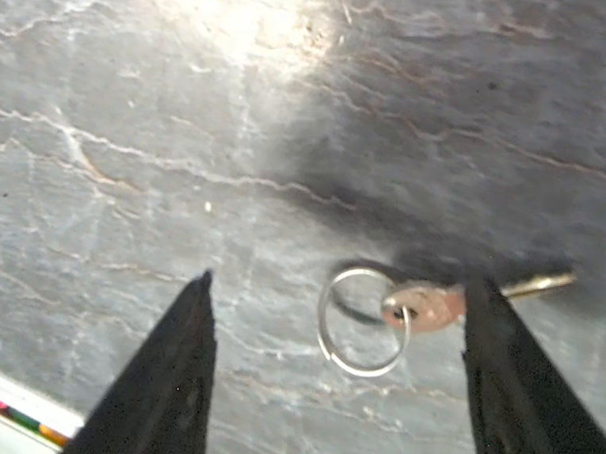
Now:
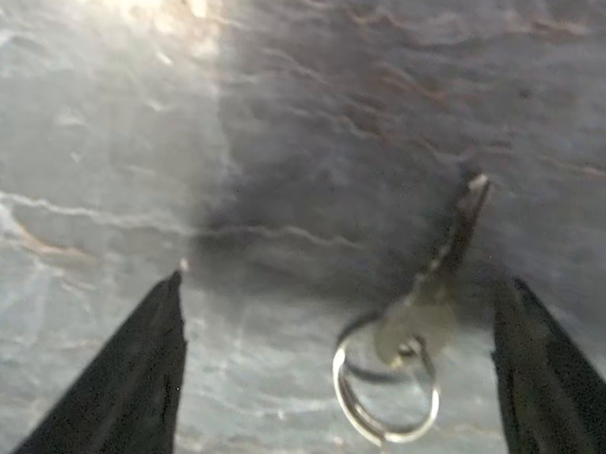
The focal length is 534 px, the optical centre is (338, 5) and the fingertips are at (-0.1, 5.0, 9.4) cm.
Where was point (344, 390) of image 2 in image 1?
[331, 339]
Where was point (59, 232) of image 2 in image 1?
[114, 166]
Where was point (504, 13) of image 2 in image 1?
[475, 14]
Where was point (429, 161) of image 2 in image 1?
[412, 138]
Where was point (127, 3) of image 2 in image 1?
out of view
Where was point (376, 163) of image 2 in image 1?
[367, 135]
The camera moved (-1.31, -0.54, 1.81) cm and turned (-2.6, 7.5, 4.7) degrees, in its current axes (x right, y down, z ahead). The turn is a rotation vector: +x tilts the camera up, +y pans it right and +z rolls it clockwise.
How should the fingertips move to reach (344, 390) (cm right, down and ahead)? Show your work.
Same point in image 1: (331, 339)
Lens distortion: small
With the camera's turn undone = (331, 339) rotated by (2.6, -7.5, -4.7) degrees = (288, 311)
Parallax in y = 311 - 390 = -79 px
Pixels from centre = 311 - 5 = 306 px
Depth = (focal length · move down - pixels from centre · move ahead) / parallax = (534 · (-0.54) - 306 · 1.81) / (-79) = (-288.36 - 553.86) / (-79) = -842.22 / (-79) = 10.7 cm
Right of the camera ≈ 0.1 cm
Down from the camera ≈ 7.2 cm
Offset = (right, down, depth) - fingertips = (0.1, 7.2, 10.7) - (-0.1, 5.0, 9.4) = (0.2, 2.2, 1.3) cm
Between the fingers? no
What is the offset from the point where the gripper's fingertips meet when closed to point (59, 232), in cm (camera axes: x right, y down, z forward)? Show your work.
Same point in image 1: (114, 166)
Lens distortion: small
With the camera's turn undone = (114, 166) rotated by (2.6, -7.5, -4.7) degrees = (45, 171)
Parallax in y = 171 - 232 = -61 px
Pixels from centre = 171 - 5 = 166 px
Depth = (focal length · move down - pixels from centre · move ahead) / parallax = (534 · (-0.54) - 166 · 1.81) / (-61) = (-288.36 - 300.46) / (-61) = -588.82 / (-61) = 9.7 cm
Right of the camera ≈ -5.1 cm
Down from the camera ≈ 3.8 cm
Offset = (right, down, depth) - fingertips = (-5.1, 3.8, 9.7) - (-0.1, 5.0, 9.4) = (-5.0, -1.2, 0.3) cm
Between the fingers? maybe
